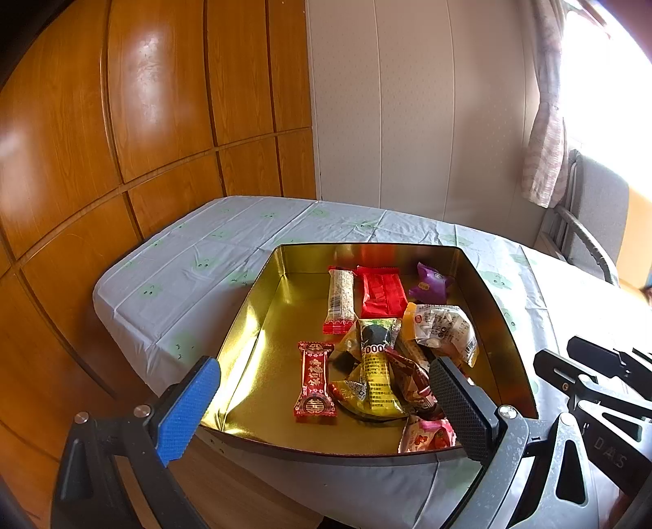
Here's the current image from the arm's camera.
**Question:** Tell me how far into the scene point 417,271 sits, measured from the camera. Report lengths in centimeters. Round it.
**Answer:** The camera is 35 centimeters from point 417,271.

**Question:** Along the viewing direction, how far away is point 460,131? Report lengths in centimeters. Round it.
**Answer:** I'd say 95 centimeters.

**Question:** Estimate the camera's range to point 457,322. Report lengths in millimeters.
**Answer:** Its depth is about 216 millimeters.

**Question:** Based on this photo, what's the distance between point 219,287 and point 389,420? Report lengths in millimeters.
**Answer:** About 300 millimeters apart.

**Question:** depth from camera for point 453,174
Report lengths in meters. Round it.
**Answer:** 1.11 meters or so.

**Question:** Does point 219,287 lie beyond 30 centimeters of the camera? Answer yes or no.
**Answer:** yes

